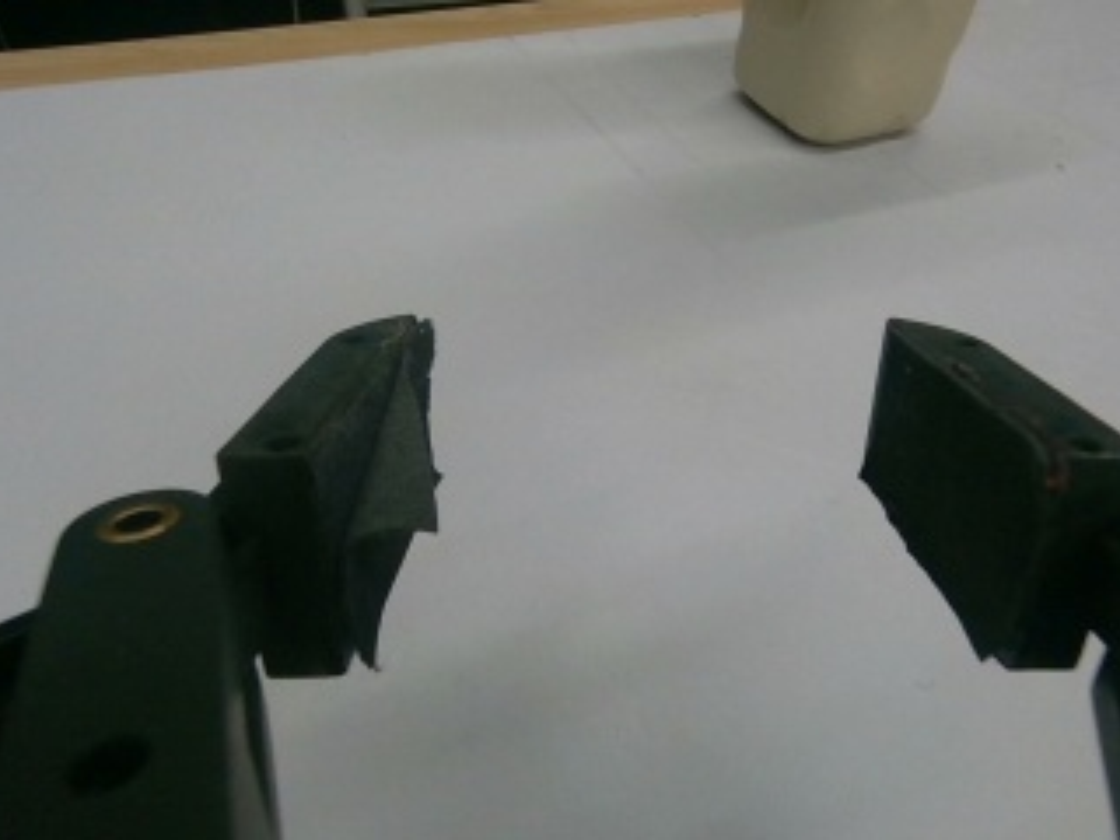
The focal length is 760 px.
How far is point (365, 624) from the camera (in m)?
0.09
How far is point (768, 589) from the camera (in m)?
0.19
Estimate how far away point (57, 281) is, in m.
0.25
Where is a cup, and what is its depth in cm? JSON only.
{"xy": [852, 68], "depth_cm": 32.1}
